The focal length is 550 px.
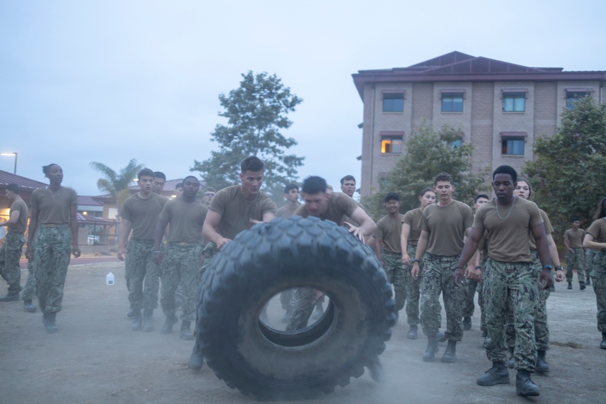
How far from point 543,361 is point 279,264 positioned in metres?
3.24

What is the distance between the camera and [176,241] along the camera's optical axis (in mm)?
7527

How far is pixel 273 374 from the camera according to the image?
4.07m

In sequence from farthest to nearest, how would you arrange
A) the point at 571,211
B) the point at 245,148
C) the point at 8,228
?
the point at 245,148, the point at 571,211, the point at 8,228

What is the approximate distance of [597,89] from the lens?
3506cm

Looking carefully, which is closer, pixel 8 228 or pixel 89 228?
pixel 8 228

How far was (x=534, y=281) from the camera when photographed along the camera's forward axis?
4.91m

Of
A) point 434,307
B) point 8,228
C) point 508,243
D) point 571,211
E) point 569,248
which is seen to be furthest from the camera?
point 571,211

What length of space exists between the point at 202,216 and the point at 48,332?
2.41 m

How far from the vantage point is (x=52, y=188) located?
7.56 m

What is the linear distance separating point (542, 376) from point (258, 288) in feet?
10.4

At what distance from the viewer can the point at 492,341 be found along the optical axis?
503 cm

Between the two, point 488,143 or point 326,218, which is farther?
point 488,143

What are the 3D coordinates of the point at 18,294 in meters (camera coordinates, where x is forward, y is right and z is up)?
(9.97, -5.12, -1.67)

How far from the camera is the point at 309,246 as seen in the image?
389cm

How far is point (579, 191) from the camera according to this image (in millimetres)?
24141

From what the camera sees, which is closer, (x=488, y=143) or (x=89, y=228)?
(x=488, y=143)

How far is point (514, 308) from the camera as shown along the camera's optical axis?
4875 mm

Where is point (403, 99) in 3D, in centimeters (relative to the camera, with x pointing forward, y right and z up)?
(3631, 662, 671)

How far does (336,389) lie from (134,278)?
420cm

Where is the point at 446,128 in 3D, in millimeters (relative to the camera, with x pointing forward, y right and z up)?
(29922, 7743, 3994)

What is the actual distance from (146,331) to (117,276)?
9.97 meters

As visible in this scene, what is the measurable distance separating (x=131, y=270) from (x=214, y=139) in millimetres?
27453
